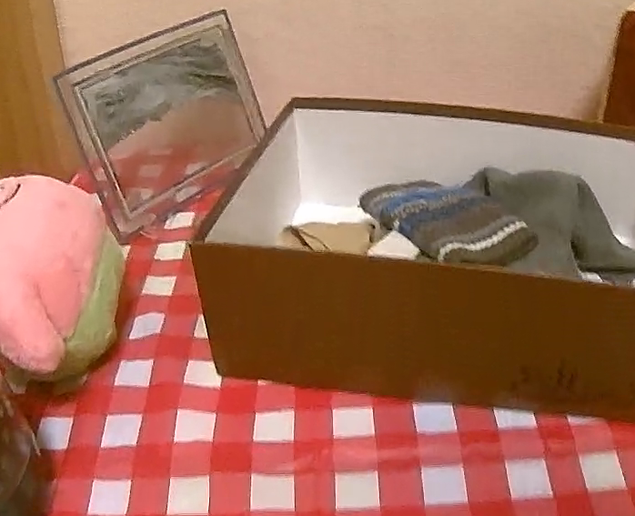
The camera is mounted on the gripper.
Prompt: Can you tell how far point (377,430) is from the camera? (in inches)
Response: 18 inches

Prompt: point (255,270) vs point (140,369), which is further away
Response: point (140,369)

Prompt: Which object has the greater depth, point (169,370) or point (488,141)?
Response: point (488,141)

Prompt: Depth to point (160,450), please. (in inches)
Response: 18 inches

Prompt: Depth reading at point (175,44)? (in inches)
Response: 26 inches

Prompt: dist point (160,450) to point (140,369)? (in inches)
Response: 3 inches

